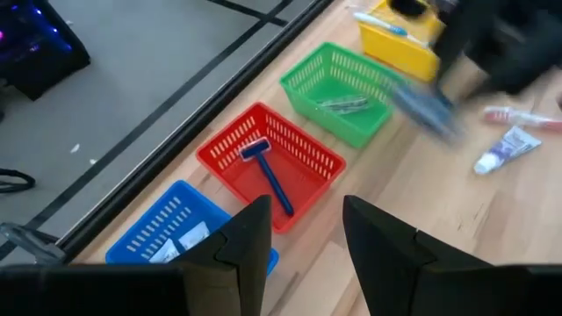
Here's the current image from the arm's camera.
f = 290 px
- fingertip-to-green basket at [336, 74] distance (centimetres): 38.5
- gap fingertips the small white toothpaste tube (centimetres): 38.2
- the yellow basket at [413, 58] offset from gripper (L/R) (centimetres; use signs: + is right): 18.3
- the red basket at [307, 166] distance (gripper tips) (centimetres): 27.1
- remaining fingertip advance to the yellow basket at [413, 58] (centimetres): 35.4
